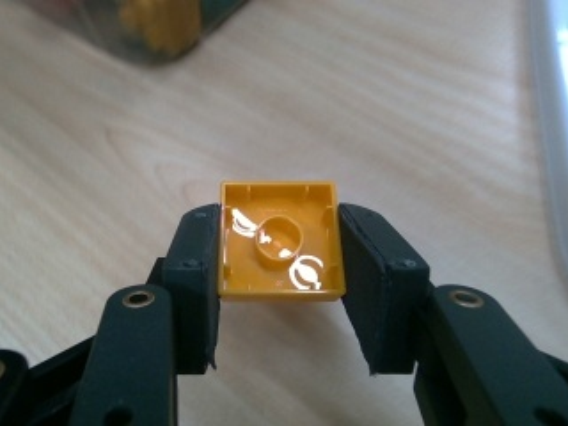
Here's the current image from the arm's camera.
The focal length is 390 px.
(1) Compute the norm of the vector from the orange brick @ <279, 240> to the spot at <189, 107>. Measure in centimeters.
Solution: 9.7
(2) does the orange brick @ <279, 240> exceed 5 cm in distance from the camera
Yes or no?
Solution: Yes
(3) Are the camera and the spot at <451, 307> separated by more than 20 cm? Yes or no?
Solution: No
(4) The spot at <435, 244> — depth, in centimeters?
Solution: 13.8
(5) So how far away from us is the spot at <425, 38> in this picture, in centimeters?
Solution: 18.0
(6) What is the true 3D distance from the spot at <34, 89> to the spot at <451, 307>, in centimeters?
Solution: 19.3
